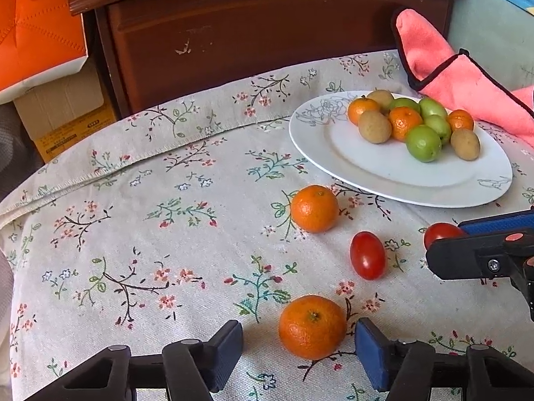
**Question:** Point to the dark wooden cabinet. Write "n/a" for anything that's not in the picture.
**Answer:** (274, 23)

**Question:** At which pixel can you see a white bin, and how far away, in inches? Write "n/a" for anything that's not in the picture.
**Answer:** n/a

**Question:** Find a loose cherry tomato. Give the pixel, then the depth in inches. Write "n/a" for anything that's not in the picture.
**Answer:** (368, 255), 7.2 inches

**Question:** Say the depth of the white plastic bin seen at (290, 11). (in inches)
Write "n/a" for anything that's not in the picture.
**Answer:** n/a

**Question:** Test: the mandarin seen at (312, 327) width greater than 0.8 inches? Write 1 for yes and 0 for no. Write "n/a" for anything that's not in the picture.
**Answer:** 1

